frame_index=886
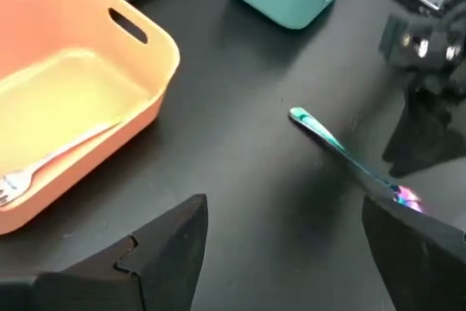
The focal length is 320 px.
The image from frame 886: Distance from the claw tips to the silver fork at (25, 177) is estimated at 23.5 cm.
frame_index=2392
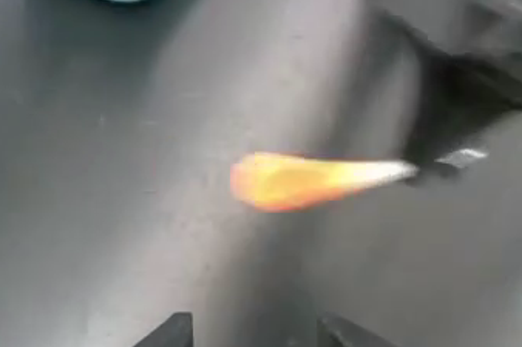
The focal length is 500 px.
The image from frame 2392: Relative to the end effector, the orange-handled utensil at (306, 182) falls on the right.
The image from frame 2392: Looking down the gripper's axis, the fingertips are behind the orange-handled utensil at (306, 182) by 24.2 cm.
